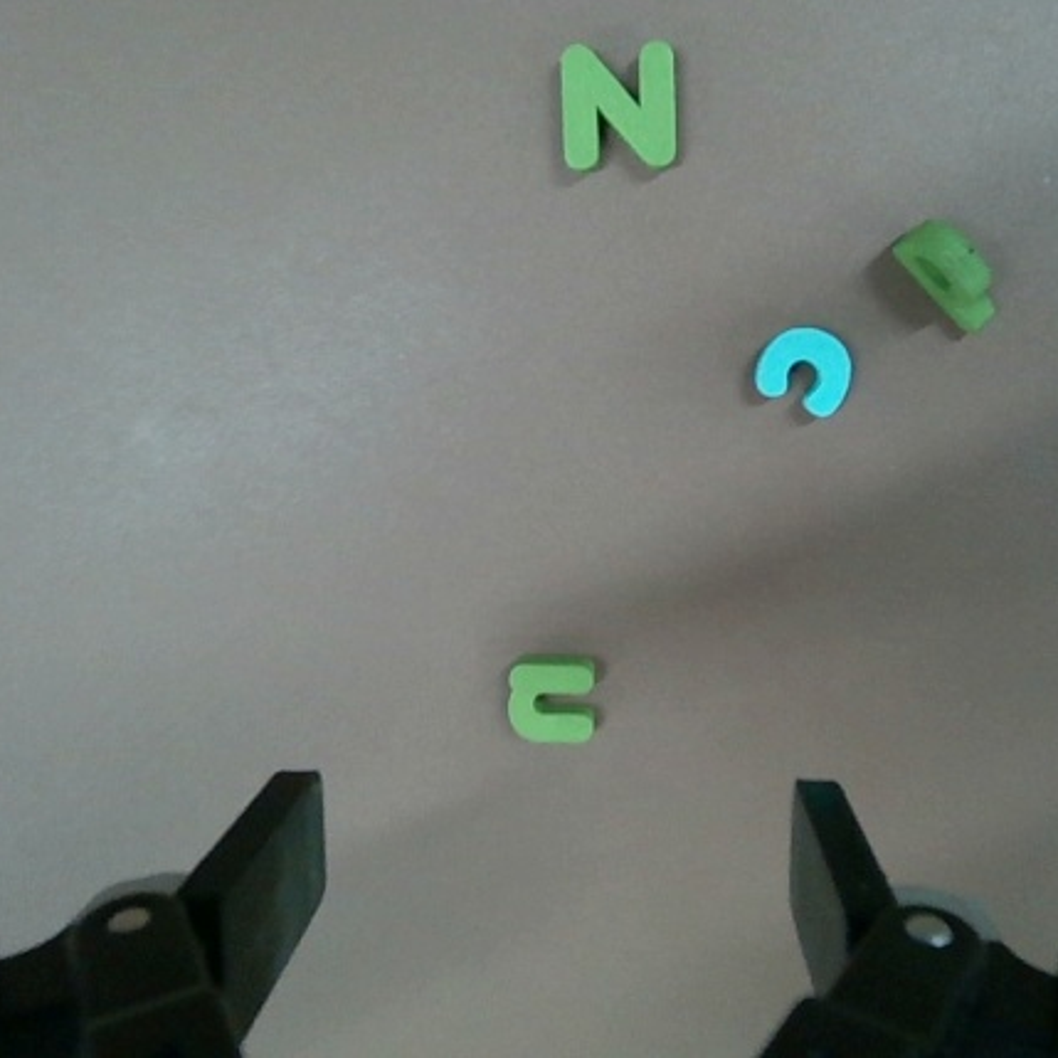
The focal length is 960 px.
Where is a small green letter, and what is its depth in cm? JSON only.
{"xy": [595, 97], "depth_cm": 24.9}
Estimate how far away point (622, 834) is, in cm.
28.7
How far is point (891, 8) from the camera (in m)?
0.253
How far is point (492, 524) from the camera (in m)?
0.273
